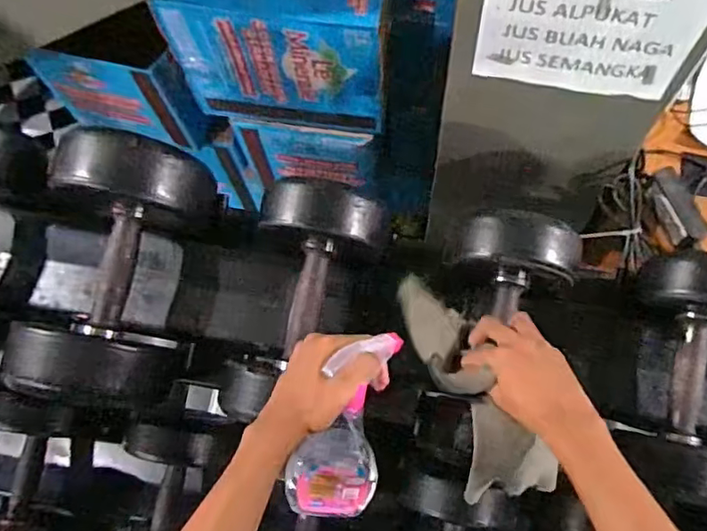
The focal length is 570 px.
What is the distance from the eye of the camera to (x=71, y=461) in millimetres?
892

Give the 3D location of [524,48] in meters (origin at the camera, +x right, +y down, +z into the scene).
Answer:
(0.179, -0.221, 0.599)

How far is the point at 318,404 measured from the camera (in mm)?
478

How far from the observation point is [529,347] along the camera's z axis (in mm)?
512

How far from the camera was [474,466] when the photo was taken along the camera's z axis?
0.512 m

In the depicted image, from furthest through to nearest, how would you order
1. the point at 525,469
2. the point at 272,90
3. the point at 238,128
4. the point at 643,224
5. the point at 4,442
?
the point at 238,128 → the point at 272,90 → the point at 4,442 → the point at 643,224 → the point at 525,469

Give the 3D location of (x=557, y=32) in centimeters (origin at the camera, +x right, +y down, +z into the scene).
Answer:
(20.6, -22.8, 57.4)

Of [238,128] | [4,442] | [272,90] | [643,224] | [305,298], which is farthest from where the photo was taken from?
[238,128]

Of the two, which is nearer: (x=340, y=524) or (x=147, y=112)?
(x=340, y=524)

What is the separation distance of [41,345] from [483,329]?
0.423m

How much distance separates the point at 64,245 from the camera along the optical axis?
728 millimetres

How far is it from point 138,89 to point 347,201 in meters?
0.708

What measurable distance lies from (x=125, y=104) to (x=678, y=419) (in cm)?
108.4

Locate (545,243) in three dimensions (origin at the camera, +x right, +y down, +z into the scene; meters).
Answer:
(0.199, -0.021, 0.573)

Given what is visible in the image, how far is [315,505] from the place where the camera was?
0.535 meters

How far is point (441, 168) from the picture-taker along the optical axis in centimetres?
80.1

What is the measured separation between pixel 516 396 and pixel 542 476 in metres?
0.114

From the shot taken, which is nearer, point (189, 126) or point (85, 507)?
point (85, 507)

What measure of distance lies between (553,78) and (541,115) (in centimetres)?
12.8

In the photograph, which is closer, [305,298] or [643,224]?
[305,298]

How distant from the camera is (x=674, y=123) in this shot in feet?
2.620

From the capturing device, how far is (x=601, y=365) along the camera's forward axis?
0.628m

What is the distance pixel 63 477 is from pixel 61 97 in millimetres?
727
